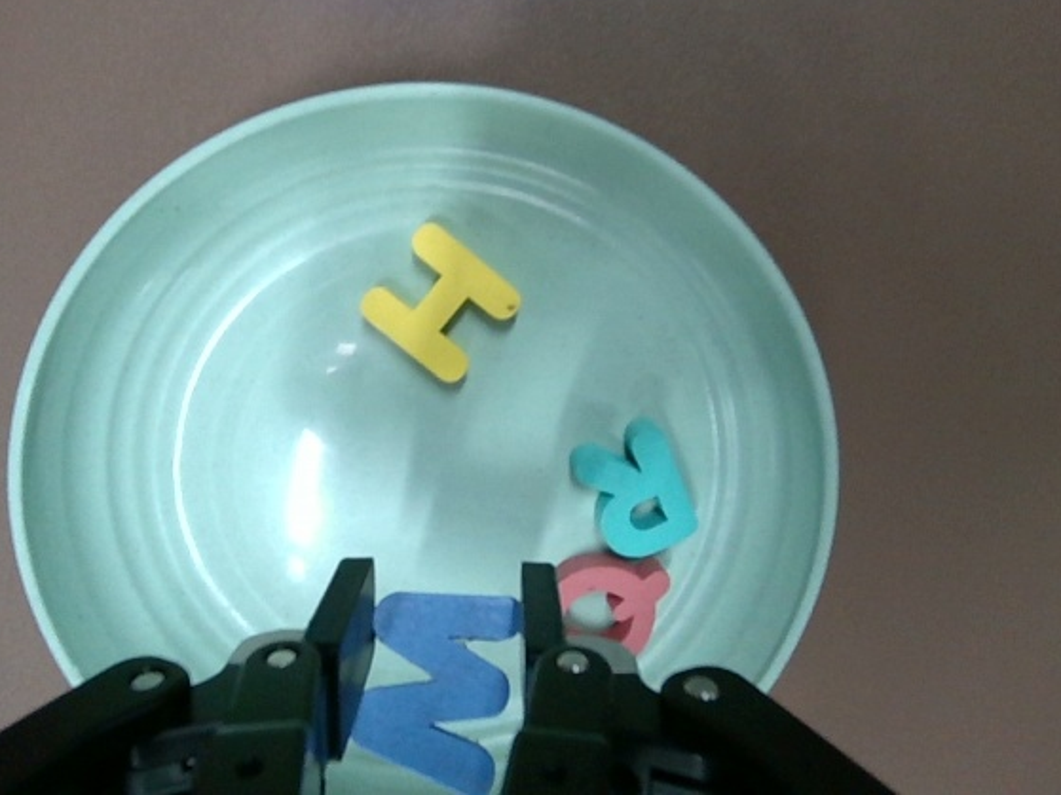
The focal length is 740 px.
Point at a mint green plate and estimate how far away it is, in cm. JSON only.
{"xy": [223, 435], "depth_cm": 19.6}
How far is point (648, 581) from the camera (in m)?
0.200
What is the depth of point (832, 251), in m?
0.200
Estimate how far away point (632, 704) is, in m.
0.113
